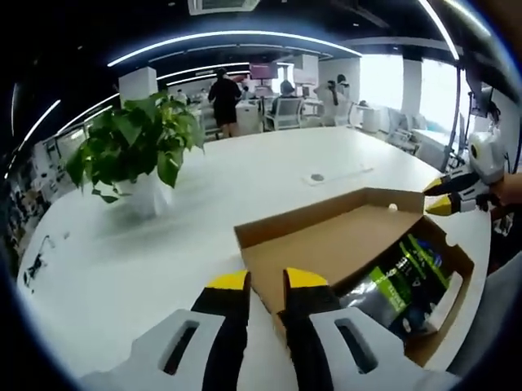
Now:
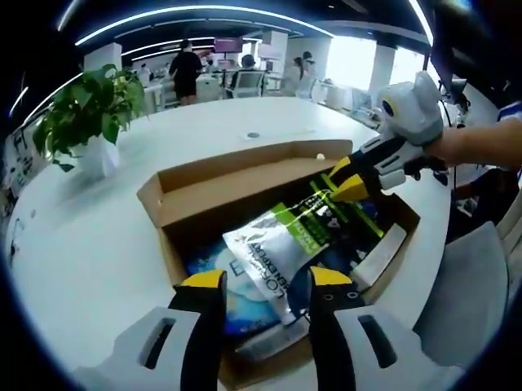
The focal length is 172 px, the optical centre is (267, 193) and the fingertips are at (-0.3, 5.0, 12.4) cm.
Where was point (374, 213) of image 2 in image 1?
[439, 262]
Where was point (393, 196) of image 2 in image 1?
[456, 247]
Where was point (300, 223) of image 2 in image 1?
[392, 286]
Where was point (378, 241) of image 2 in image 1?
[444, 292]
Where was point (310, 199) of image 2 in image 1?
[401, 263]
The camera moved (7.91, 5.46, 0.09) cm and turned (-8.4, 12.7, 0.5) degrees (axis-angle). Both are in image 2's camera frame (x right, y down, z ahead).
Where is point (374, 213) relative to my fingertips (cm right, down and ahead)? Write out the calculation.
Match in image 1: (439, 262)
Lens distortion: too large to triangulate
Estimated depth: about 22.6 cm
Right of the camera: about 16.4 cm
Down from the camera: about 2.9 cm
Offset = (right, down, depth) - fingertips = (16.4, 2.9, 22.6) - (-0.3, 5.0, 12.4) = (16.7, -2.1, 10.2) cm
Is that point where the fingertips would close? no
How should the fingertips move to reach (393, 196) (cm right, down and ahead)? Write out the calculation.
Match in image 1: (456, 247)
Lens distortion: too large to triangulate
Estimated depth: about 20.8 cm
Right of the camera: about 18.9 cm
Down from the camera: about 0.4 cm
Offset = (right, down, depth) - fingertips = (18.9, 0.4, 20.8) - (-0.3, 5.0, 12.4) = (19.2, -4.6, 8.4) cm
Is that point where the fingertips would close? no
